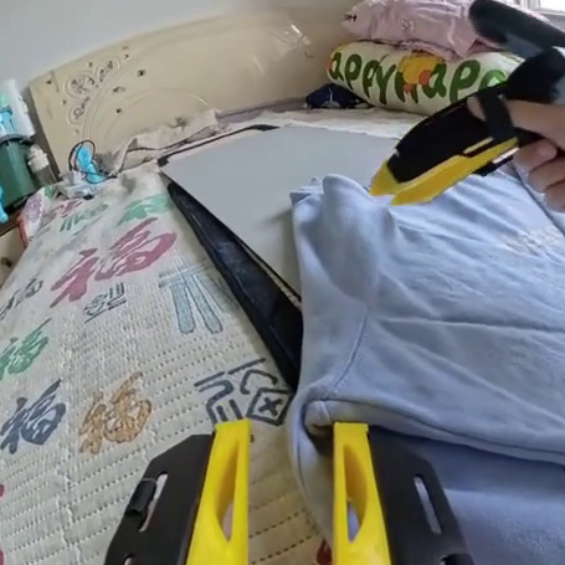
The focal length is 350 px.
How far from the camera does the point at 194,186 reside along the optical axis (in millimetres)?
849

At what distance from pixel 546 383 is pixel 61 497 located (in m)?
0.399

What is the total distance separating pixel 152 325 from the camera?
39.3 cm

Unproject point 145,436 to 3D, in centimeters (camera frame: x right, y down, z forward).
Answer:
(-11.3, 11.7, 25.0)

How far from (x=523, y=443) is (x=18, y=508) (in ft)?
1.344

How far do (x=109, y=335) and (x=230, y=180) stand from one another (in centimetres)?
51.3

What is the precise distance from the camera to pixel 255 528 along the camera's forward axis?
17.8 cm

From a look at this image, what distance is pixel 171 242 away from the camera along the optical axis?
60.7cm

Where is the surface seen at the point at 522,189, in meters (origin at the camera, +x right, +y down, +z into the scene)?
(0.398, -0.193, 0.532)

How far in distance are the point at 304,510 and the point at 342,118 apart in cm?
169.2

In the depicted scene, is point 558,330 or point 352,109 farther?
point 352,109

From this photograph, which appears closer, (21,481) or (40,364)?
(21,481)

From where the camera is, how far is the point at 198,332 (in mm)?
355

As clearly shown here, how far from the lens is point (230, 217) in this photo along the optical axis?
1.915ft

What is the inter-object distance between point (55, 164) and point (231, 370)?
7.266 ft

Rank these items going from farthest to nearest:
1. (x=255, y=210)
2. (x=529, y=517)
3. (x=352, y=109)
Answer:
(x=352, y=109)
(x=255, y=210)
(x=529, y=517)

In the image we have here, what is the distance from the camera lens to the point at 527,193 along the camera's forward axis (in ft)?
1.709

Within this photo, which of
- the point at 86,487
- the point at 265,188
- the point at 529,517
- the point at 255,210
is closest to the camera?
the point at 529,517

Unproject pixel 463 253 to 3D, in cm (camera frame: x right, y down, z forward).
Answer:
(19.9, -4.3, 37.1)

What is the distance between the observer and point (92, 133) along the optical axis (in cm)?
191.7

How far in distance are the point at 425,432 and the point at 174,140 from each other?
75.69 inches

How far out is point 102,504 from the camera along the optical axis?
204 millimetres

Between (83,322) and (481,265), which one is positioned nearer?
(481,265)
